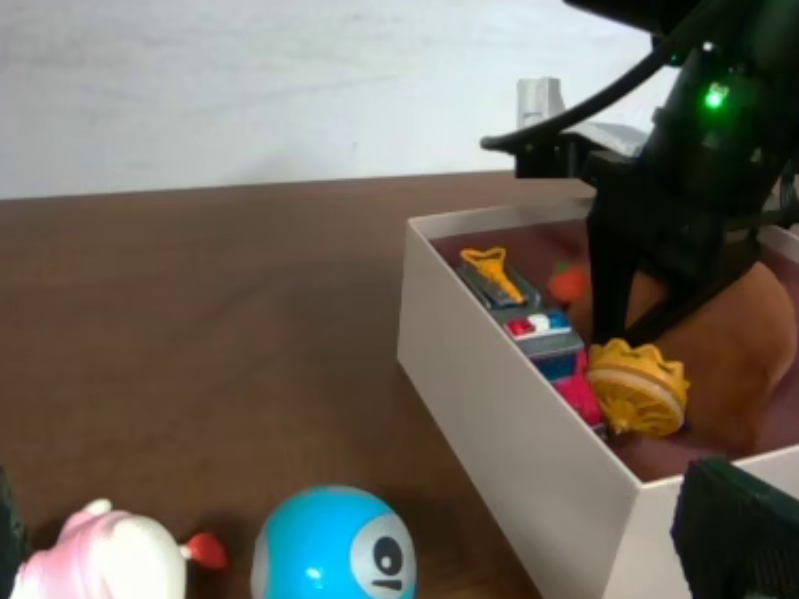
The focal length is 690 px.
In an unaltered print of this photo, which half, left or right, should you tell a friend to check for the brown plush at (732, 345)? right
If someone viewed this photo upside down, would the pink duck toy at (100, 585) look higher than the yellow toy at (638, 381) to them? yes
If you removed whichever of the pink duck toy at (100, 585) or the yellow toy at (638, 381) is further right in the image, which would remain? the pink duck toy
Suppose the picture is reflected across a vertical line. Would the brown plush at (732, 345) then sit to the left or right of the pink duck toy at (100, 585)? left
